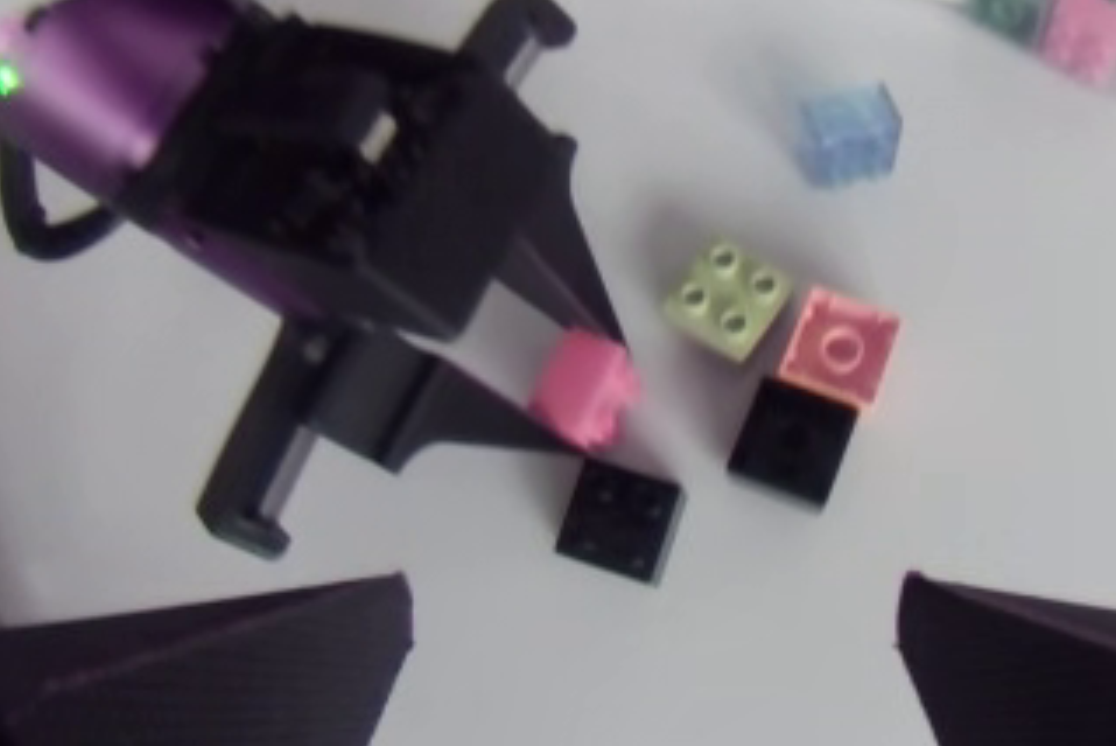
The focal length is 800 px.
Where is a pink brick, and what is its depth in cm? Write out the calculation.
Location: (592, 383)
Endpoints: (560, 437), (614, 343)
Size in pixels = √((614 − 560)² + (437 − 343)²) = 108 px
Real size ≈ 3.3 cm
Distance from the camera = focal length × real size ÷ size in pixels = 800 × 3.3 ÷ 108 = 24.4 cm
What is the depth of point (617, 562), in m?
0.235
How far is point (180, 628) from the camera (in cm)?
5.8
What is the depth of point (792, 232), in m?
0.280
